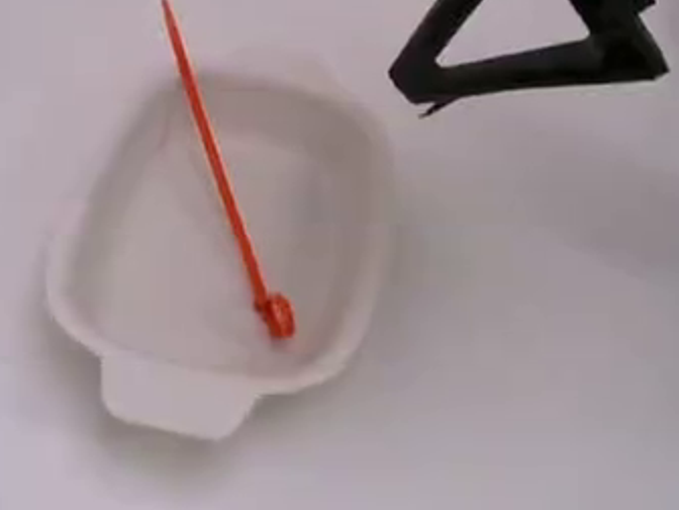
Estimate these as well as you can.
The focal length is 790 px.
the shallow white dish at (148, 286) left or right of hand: left
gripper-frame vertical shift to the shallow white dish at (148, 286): down: 14 cm
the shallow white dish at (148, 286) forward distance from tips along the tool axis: 25 cm
